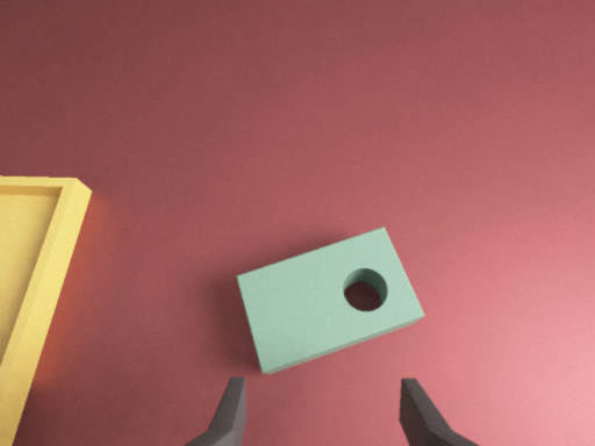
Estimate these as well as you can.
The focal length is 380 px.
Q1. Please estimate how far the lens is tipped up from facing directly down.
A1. 23°

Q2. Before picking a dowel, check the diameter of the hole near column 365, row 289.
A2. 0.019 m

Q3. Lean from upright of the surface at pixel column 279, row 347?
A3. 90°

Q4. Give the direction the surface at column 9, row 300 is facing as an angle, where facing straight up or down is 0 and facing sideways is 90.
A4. 0°

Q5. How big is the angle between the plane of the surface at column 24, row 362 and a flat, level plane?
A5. 90°

